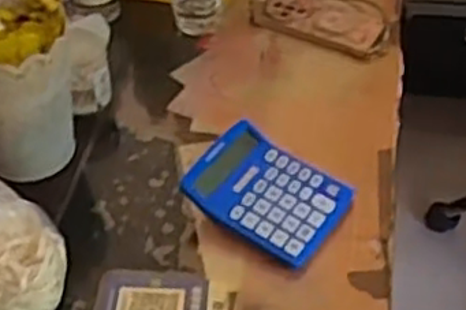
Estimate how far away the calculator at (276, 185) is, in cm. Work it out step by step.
Edge pixels: (202, 152), (330, 236)
Physical size ≈ 15.5 cm
Size in the image = √((330 - 202)² + (236 - 152)²) = 153 px
Focal length ≈ 870 px
Distance from the camera = focal length · physical size / size in the image = 870 · 15.5 / 153 = 88.1 cm
